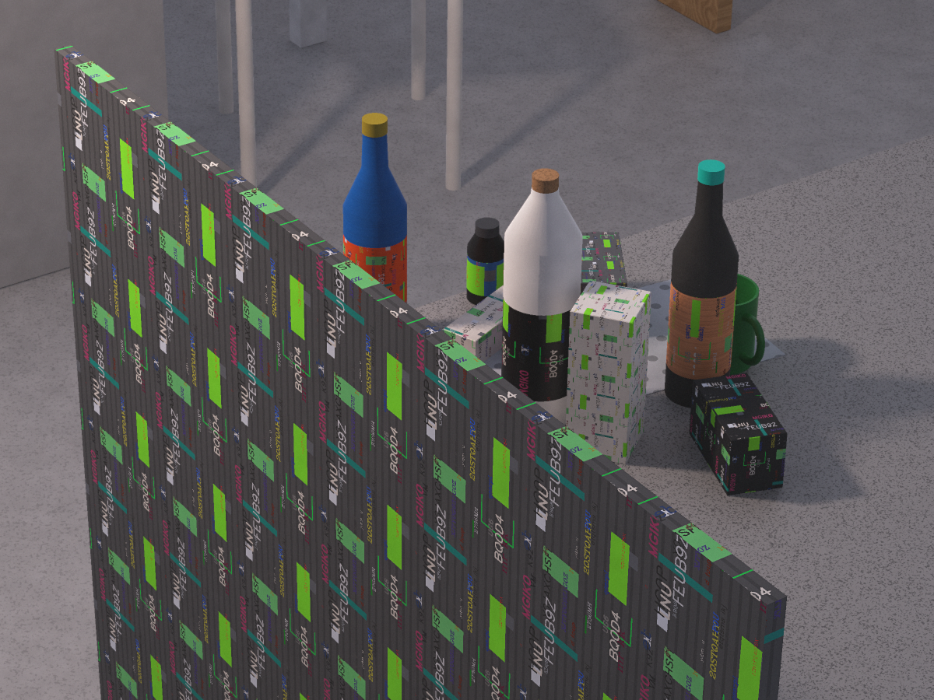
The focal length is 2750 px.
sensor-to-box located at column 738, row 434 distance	10.0 ft
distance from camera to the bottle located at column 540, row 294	10.1 ft
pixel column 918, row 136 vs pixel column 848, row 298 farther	Pixel column 918, row 136
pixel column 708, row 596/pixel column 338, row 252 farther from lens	Pixel column 338, row 252
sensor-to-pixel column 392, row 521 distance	8.6 ft
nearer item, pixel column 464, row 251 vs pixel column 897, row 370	Pixel column 897, row 370
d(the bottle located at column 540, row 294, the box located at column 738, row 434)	0.9 ft
